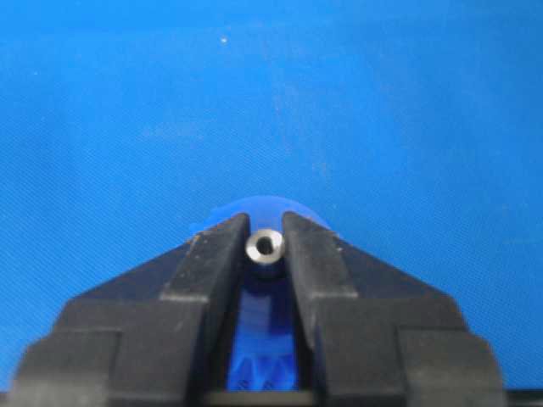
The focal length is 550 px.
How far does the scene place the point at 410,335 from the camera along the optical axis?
77 mm

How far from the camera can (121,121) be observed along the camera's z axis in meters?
0.236

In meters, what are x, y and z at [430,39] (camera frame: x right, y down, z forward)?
(0.081, -0.086, 0.275)

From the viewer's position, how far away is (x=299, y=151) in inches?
9.27

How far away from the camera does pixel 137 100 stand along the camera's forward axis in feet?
0.797

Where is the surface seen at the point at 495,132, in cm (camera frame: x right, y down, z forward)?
(10.2, -3.5, 24.8)

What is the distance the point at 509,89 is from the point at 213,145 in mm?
143

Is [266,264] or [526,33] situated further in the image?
[526,33]

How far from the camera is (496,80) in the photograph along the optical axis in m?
0.263

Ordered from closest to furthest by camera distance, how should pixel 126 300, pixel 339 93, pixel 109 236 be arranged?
pixel 126 300 < pixel 109 236 < pixel 339 93

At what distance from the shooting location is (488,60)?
0.270 m

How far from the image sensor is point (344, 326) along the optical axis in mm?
79

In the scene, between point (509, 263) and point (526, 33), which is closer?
point (509, 263)

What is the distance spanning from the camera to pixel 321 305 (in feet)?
0.277

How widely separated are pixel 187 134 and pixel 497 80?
0.150m

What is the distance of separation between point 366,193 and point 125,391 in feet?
0.564

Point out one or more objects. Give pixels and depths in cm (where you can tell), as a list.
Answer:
- shaft (264,246): 15.5 cm
- gear (265,365)

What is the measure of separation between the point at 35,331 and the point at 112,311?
0.129m
